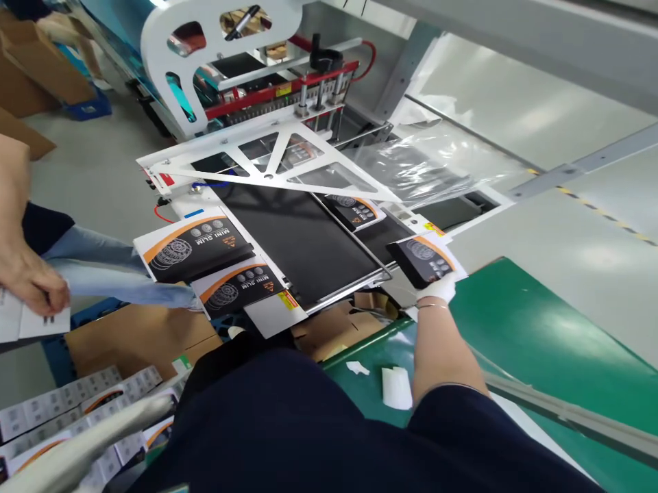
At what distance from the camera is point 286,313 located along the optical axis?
23.22 inches

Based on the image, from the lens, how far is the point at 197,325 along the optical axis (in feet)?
3.784

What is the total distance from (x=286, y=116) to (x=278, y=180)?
1.120 feet

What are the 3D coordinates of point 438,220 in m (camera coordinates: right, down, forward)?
(0.477, -0.161, 1.116)

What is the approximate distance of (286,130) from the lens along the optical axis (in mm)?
710

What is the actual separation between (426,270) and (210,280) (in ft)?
1.717

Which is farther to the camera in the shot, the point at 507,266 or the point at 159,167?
the point at 507,266

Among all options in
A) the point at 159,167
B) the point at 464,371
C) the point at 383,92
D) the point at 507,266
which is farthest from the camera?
the point at 383,92

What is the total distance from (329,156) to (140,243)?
63.2 cm

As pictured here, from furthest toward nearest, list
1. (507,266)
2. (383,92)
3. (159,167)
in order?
(383,92)
(507,266)
(159,167)

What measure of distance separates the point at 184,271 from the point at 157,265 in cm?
4.5

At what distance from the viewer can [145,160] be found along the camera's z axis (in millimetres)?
567

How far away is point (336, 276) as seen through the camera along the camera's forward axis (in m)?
0.644

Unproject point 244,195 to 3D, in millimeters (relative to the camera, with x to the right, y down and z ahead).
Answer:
(-303, -242, 711)

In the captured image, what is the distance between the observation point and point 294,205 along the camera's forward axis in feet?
2.360

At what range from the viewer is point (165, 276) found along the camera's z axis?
310 mm

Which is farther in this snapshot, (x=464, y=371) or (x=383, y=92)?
(x=383, y=92)

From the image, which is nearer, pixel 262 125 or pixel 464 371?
pixel 464 371

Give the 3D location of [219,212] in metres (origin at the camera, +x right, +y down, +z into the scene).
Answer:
(-0.370, -0.153, 0.651)

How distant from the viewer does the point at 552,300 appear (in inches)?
34.84

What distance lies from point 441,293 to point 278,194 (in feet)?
2.000

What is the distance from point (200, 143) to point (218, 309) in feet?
2.325

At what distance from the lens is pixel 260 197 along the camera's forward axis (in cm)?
72.2
